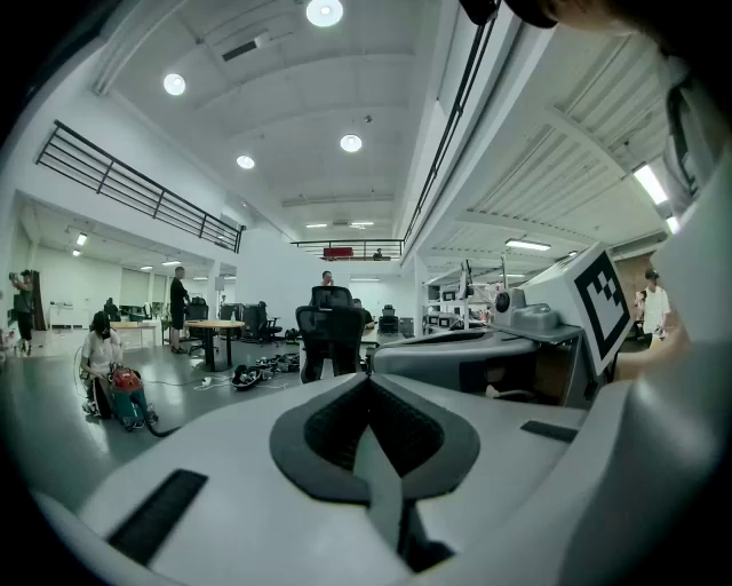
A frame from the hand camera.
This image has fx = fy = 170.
Prompt: What's farther from the viewpoint: the surface at <317, 299> or the surface at <280, 363>?
Response: the surface at <280, 363>

Prompt: Has the surface at <426, 260> got more than 7.5 feet of space between it and the camera?
Response: yes

Prompt: Does the surface at <245, 279> appear deeper in the image than the surface at <328, 198>?
Response: no

Prompt: If you measured straight from the surface at <317, 299> to the surface at <245, 279> with a ruler, what would you get? A rough figure will do. Spell it out.
Response: eighteen feet

